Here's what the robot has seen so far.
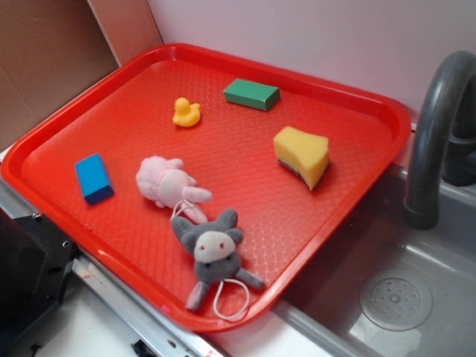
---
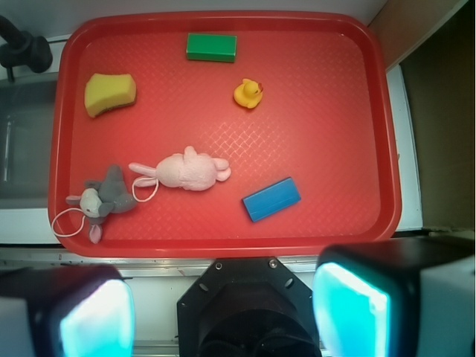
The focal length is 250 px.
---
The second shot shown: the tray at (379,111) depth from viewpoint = 11.6 in
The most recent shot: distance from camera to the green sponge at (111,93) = 10.7 in
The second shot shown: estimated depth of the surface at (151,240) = 11.1 in
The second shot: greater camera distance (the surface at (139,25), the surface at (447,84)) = the surface at (139,25)
